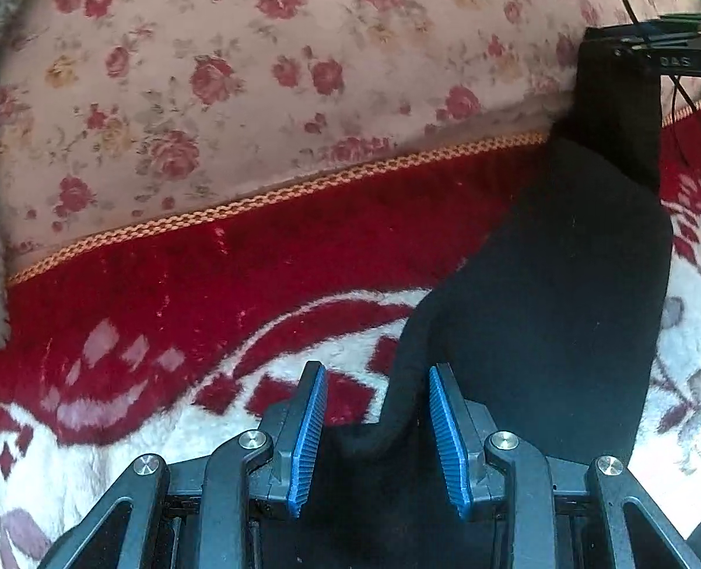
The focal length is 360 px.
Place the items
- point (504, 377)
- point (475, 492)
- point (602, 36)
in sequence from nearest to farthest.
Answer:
point (475, 492), point (504, 377), point (602, 36)

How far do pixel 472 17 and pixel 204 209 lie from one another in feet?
0.730

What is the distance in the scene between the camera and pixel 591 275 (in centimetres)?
16.4

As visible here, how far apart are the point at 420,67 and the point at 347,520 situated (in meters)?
0.250

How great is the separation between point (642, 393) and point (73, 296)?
33.9 cm

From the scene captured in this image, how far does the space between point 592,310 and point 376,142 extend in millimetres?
165

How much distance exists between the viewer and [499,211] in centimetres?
21.4

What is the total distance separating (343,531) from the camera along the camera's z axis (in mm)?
117

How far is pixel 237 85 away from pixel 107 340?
166 millimetres

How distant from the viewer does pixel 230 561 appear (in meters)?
0.045

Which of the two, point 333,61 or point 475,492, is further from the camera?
point 333,61

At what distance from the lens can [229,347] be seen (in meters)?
0.171

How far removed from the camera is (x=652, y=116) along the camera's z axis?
17.4 centimetres

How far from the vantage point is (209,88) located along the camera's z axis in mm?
174

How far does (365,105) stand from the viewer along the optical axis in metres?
0.204

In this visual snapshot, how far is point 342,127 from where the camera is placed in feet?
0.687

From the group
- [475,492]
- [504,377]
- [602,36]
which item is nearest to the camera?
[475,492]

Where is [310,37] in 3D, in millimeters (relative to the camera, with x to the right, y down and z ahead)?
(-26, -146, 174)

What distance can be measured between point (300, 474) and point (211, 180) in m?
0.186

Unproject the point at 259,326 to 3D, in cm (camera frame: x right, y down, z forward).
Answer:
(-4.6, 2.1, 17.7)

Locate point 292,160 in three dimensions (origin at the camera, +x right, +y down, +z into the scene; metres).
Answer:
(-0.037, -0.077, 0.214)

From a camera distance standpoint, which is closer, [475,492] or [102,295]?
[475,492]
